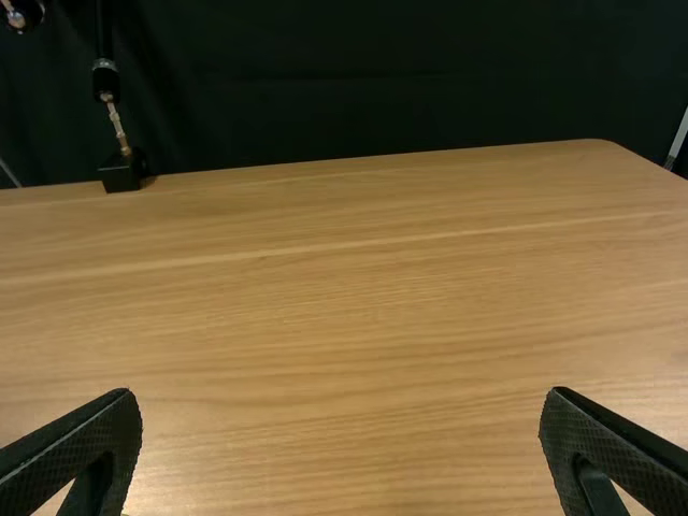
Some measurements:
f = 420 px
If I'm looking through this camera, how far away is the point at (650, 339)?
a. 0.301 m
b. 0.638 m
a
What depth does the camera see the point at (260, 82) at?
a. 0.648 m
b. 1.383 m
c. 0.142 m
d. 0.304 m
a
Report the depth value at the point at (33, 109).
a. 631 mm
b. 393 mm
a
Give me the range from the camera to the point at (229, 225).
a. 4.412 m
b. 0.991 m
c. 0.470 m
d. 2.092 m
c
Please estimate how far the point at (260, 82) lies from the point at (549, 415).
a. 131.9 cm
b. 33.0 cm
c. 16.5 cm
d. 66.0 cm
d
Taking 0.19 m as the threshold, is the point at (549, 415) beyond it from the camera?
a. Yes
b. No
b
